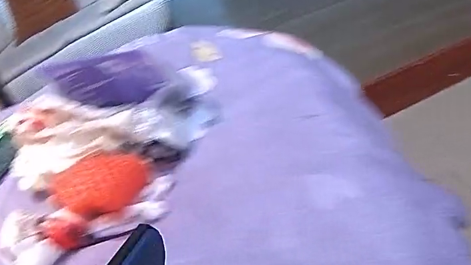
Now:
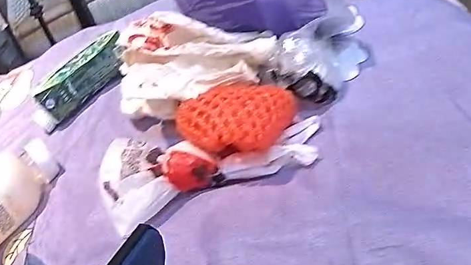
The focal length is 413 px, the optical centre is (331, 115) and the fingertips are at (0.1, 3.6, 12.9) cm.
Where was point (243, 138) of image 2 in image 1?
[102, 201]
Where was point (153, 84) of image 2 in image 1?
[36, 161]
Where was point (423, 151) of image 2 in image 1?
[244, 195]
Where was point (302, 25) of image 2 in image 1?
[147, 96]
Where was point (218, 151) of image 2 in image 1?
[88, 213]
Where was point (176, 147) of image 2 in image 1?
[55, 214]
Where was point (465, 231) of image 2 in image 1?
[265, 262]
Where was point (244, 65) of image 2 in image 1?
[105, 138]
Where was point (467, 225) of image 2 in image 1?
[268, 256]
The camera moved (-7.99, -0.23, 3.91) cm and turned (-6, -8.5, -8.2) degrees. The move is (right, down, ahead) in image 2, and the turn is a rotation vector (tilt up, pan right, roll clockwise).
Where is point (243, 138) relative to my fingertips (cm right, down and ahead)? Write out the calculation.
In image 1: (102, 201)
Lens distortion: too large to triangulate
Depth ≈ 25.6 cm
Right of the camera ≈ -5.6 cm
Down from the camera ≈ 1.5 cm
From the fingertips = (right, down, depth) − fingertips = (-5.6, 1.5, 25.6) − (0.1, 3.6, 12.9) = (-5.7, -2.1, 12.7) cm
Would the fingertips close on that exact spot? no
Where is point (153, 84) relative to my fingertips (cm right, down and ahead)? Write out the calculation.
In image 1: (36, 161)
Lens distortion: too large to triangulate
Depth ≈ 28.3 cm
Right of the camera ≈ -13.1 cm
Down from the camera ≈ -2.3 cm
From the fingertips = (right, down, depth) − fingertips = (-13.1, -2.3, 28.3) − (0.1, 3.6, 12.9) = (-13.2, -5.9, 15.4) cm
Would the fingertips close on that exact spot? no
